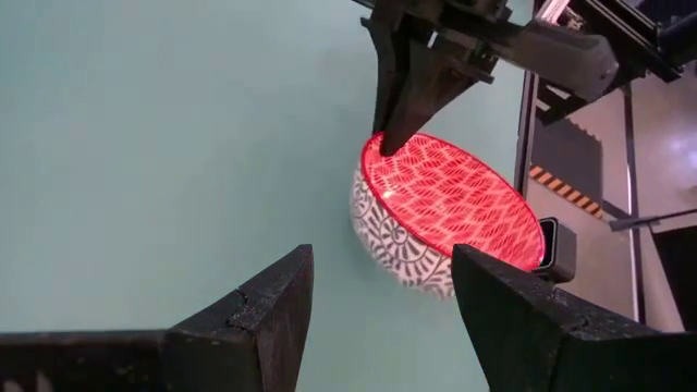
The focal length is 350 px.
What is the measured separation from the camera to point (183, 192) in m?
0.243

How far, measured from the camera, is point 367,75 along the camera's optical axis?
0.344 metres

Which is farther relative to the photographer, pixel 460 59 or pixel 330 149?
pixel 330 149

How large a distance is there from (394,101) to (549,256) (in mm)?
173

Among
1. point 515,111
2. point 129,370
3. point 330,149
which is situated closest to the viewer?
point 129,370

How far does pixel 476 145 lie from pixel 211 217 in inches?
10.84

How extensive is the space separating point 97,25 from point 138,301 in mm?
201

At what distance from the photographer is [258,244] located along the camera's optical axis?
0.253m

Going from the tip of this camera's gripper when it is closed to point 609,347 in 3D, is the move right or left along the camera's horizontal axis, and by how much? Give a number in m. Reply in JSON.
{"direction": "right", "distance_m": 0.027}

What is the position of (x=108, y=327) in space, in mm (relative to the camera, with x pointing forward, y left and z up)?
(205, 143, -75)

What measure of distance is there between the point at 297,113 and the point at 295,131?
17 millimetres

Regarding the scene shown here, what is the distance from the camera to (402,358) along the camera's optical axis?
0.278m

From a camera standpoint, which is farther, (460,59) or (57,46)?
(57,46)

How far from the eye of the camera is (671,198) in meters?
2.315

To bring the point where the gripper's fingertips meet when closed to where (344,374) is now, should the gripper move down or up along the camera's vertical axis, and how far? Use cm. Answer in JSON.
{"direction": "down", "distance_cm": 10.7}

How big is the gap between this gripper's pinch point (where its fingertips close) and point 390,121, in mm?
146

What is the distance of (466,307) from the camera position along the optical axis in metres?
0.095

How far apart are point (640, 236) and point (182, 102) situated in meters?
2.590

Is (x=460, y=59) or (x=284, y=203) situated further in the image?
(x=284, y=203)

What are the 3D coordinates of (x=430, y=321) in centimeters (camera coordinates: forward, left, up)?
(29.8, -6.7, -10.3)

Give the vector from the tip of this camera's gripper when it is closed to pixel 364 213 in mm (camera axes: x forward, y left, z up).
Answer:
(94, 3, 11)

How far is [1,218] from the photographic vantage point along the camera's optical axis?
0.198 m

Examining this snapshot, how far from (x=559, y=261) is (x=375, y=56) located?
0.830 feet

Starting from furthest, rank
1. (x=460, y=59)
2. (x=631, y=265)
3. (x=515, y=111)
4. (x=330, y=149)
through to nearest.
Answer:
(x=631, y=265)
(x=515, y=111)
(x=330, y=149)
(x=460, y=59)

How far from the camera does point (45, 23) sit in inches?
9.46

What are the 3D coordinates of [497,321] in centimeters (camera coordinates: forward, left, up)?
(8.0, -3.3, -2.8)

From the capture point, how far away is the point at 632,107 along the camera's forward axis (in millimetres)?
2514
